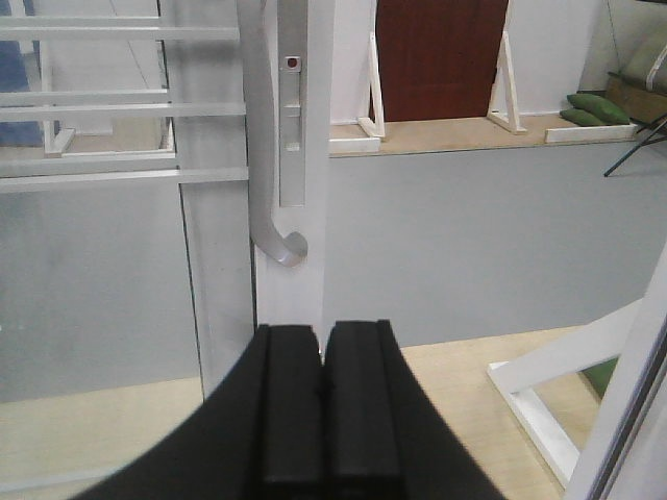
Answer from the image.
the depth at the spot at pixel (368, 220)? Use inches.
87.9 inches

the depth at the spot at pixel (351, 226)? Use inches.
86.1 inches

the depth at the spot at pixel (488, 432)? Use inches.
48.8 inches

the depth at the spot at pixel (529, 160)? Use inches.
111.9 inches

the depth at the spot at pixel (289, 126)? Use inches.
19.4 inches

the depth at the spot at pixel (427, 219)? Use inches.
88.4 inches

